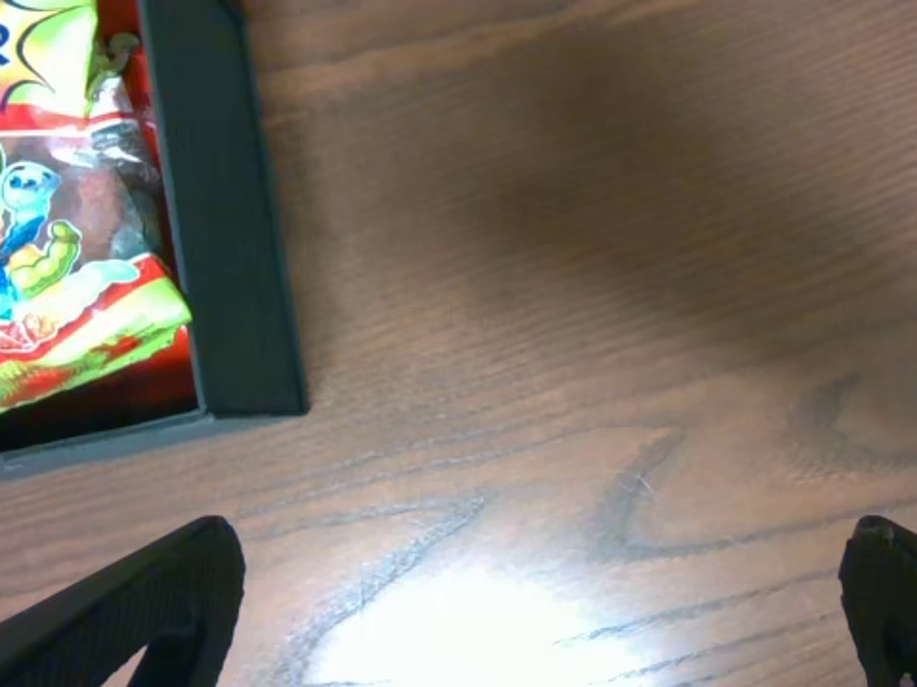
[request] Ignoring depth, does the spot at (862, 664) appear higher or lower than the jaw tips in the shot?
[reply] Lower
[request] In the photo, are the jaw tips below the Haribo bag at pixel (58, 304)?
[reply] Yes
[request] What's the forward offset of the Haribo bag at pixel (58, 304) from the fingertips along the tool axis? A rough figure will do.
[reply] 89 mm
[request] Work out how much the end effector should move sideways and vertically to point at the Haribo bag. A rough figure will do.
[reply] Left by 136 mm, up by 8 mm
